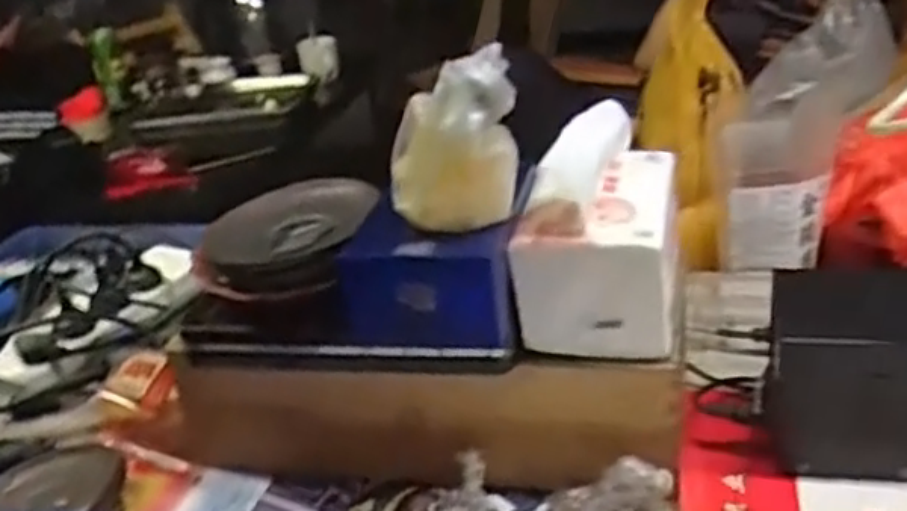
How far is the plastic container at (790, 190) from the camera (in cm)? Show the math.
Edges: (782, 116), (782, 268)
True span ≈ 13.2 cm
Span in pixels = 268 - 116 = 152 px
Focal length ≈ 960 px
Distance = focal length · true span / span in pixels = 960 · 13.2 / 152 = 83.4 cm
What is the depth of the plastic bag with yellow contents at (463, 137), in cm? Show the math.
Edges: (455, 58), (455, 232)
True span ≈ 9.6 cm
Span in pixels = 232 - 58 = 174 px
Distance = focal length · true span / span in pixels = 960 · 9.6 / 174 = 53.0 cm
